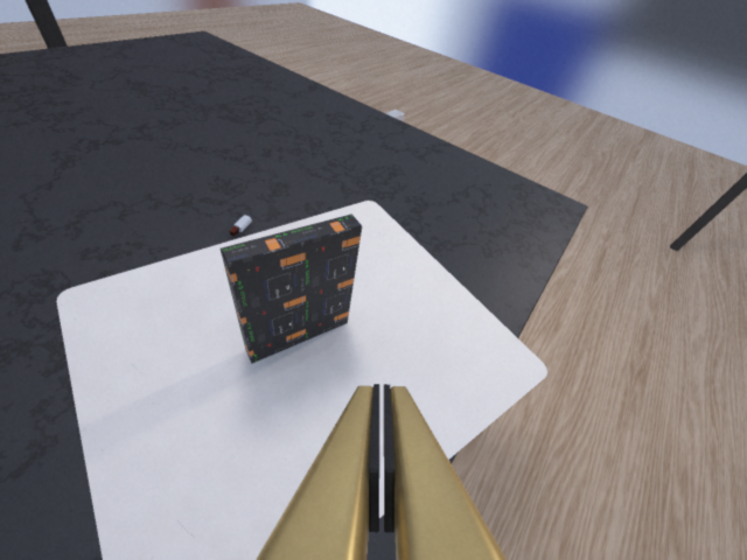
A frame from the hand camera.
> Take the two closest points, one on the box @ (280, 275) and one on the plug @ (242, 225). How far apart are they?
About 0.172 meters
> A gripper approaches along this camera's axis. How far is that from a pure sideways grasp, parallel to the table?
About 47 deg
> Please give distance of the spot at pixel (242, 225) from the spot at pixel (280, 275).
About 0.227 meters
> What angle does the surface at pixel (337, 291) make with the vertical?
About 0 deg
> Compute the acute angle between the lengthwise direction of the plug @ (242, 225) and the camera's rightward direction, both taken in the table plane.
About 71 deg
